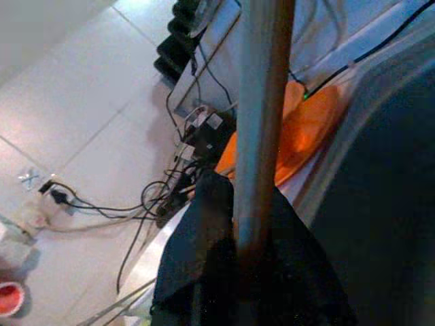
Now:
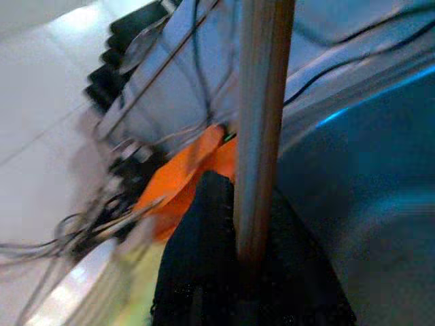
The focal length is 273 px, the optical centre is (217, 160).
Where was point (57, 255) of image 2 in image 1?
[144, 217]
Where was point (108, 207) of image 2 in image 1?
[185, 174]
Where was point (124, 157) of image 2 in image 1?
[197, 125]
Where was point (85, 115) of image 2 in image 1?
[157, 87]
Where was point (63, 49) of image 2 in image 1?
[133, 25]
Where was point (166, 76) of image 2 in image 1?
[236, 34]
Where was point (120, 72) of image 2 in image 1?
[190, 36]
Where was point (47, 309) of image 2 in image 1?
[145, 262]
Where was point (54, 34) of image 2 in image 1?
[123, 11]
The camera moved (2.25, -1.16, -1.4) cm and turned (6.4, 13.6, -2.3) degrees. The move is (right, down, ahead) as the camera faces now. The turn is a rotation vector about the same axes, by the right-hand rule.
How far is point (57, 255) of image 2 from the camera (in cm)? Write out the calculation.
In image 1: (144, 217)
Lens distortion: small
With the camera's turn undone = (144, 217) rotated by (-6.4, -13.6, 2.3) degrees = (61, 253)
Parallax in x = 61 − 57 = 4 px, too small to triangulate
Depth ≈ 73.9 cm
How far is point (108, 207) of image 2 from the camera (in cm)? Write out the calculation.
In image 1: (185, 174)
Lens distortion: small
With the camera's turn undone = (185, 174) rotated by (-6.4, -13.6, 2.3) degrees = (114, 204)
Parallax in x = 114 − 108 = 6 px, too small to triangulate
Depth ≈ 61.9 cm
